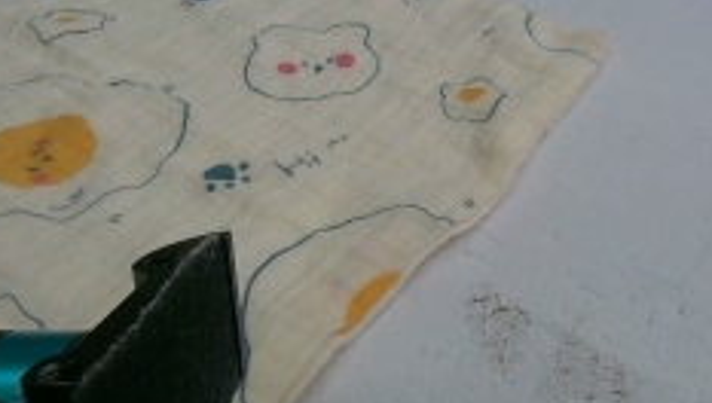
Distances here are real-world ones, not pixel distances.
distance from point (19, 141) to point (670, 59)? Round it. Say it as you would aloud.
twenty-four centimetres
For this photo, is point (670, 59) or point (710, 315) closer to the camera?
point (710, 315)
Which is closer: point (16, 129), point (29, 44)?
point (16, 129)
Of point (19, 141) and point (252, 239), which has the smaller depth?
point (252, 239)
